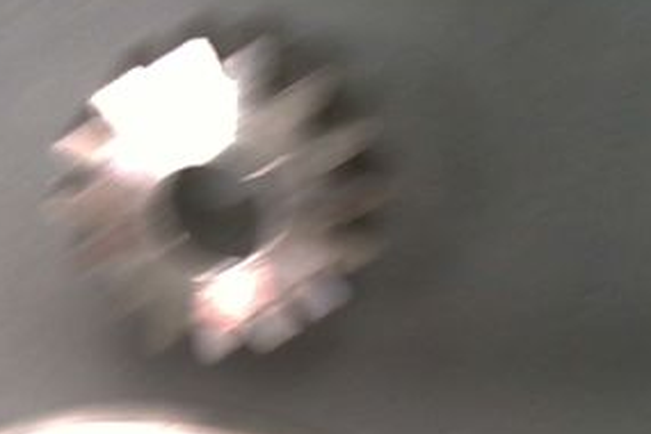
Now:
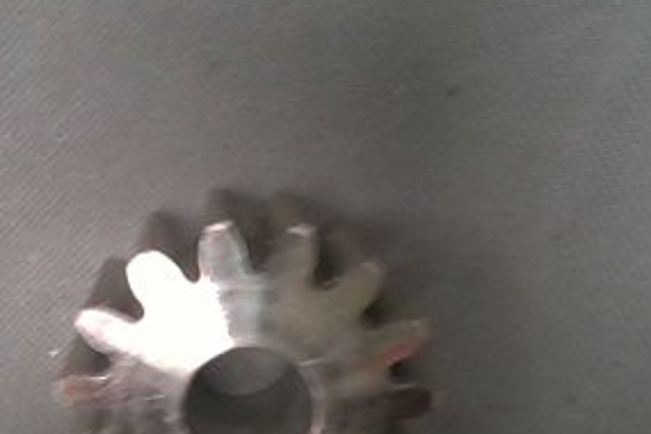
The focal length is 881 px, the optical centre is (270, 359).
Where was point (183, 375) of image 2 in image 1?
[146, 191]
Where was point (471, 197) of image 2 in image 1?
[420, 13]
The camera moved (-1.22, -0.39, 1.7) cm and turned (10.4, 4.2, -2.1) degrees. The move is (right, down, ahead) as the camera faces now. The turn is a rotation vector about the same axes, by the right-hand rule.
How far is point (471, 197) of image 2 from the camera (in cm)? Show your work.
Match in image 1: (420, 13)
Lens distortion: small
Without the rotation = (420, 13) rotated by (-10.4, -4.2, 2.1) degrees = (357, 194)
Disparity in x = 357 − 471 = -114 px
Pixels from centre = 357 − 270 = 87 px
Depth = (focal length × move right − pixels from centre × move ahead) ÷ disparity = (881 × (-1.22) − 87 × 1.7) ÷ (-114) = (-1074.82 − 147.9) ÷ (-114) = -1222.72 ÷ (-114) = 10.7 cm
